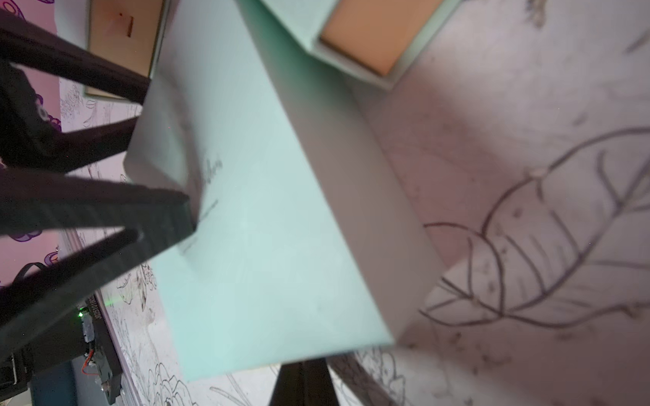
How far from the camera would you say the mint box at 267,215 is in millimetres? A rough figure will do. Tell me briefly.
Estimated at 57 mm.
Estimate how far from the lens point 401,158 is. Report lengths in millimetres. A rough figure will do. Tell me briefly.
74 mm or so.
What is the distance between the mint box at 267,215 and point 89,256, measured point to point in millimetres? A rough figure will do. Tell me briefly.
About 56 mm.
